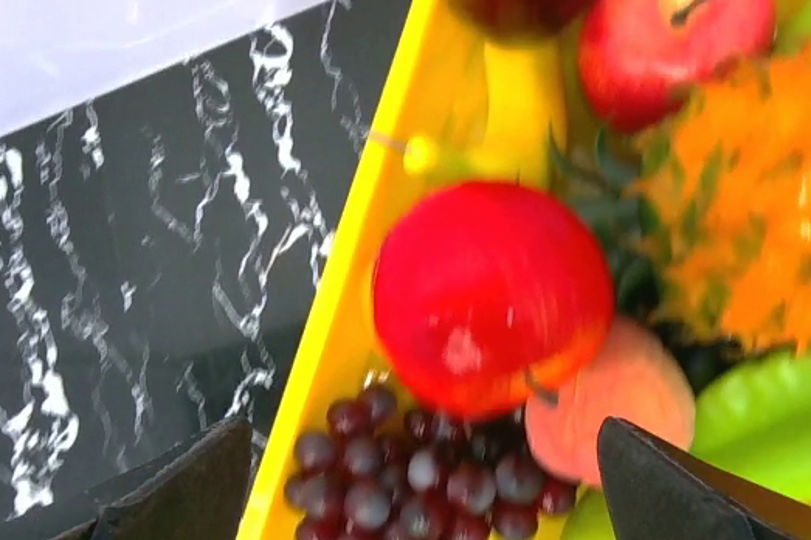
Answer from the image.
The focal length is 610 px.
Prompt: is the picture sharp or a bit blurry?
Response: a bit blurry

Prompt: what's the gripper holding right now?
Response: nothing, it looks empty

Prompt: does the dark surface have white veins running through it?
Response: yes, it does

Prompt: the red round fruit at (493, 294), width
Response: 0.075 metres.

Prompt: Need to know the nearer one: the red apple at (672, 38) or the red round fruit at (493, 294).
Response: The red round fruit.

